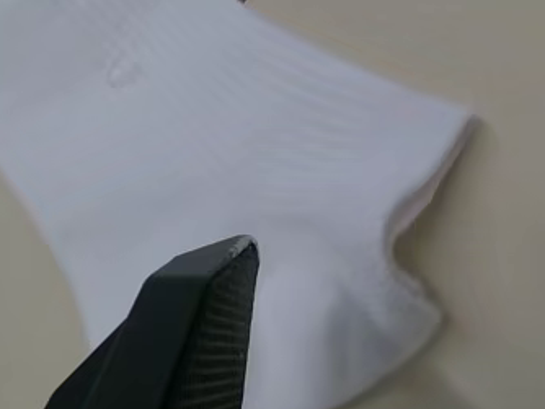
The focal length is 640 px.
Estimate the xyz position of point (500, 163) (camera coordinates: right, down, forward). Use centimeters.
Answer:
(5.2, -0.9, 14.1)

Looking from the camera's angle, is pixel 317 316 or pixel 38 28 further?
pixel 38 28

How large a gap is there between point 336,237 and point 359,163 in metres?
0.019

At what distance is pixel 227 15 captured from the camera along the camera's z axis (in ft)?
0.604

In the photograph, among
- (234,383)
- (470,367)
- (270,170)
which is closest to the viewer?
(234,383)

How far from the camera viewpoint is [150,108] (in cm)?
18.0

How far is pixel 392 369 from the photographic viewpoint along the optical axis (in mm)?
132

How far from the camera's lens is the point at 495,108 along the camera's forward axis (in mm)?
146

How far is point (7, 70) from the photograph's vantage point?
0.203 metres

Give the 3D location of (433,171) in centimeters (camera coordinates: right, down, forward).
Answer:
(3.7, -0.8, 14.4)

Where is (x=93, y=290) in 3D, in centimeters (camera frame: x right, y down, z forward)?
(-4.3, 2.1, 16.3)

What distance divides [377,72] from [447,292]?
0.196 ft

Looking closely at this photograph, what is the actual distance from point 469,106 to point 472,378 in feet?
0.208

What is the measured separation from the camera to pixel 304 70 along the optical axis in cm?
16.8

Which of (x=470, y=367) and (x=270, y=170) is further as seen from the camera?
(x=270, y=170)

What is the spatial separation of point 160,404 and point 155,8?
15.2 cm

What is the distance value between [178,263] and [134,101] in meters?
0.104

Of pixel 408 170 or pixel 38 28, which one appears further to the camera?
pixel 38 28

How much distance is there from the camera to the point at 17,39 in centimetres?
20.6

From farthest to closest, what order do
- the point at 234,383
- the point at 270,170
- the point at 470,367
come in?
the point at 270,170 > the point at 470,367 > the point at 234,383

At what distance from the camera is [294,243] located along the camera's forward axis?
0.149 m

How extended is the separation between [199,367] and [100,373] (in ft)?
0.033

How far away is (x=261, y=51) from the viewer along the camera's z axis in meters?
0.175
